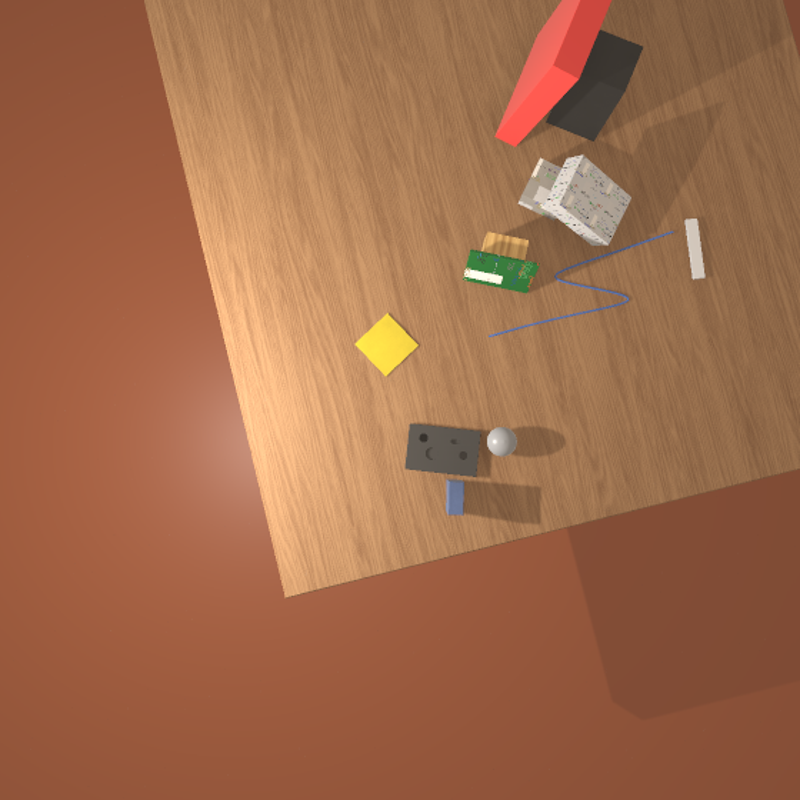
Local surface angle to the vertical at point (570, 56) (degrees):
79
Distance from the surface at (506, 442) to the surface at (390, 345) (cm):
22.3
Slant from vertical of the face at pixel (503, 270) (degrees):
19
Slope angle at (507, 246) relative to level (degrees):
0
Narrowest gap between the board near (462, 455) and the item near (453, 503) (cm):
0.7
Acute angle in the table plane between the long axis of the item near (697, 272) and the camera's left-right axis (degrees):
84
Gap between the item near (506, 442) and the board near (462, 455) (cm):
1.1
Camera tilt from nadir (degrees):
3
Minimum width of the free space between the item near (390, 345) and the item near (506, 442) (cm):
16.6
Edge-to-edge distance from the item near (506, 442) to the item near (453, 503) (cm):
5.9
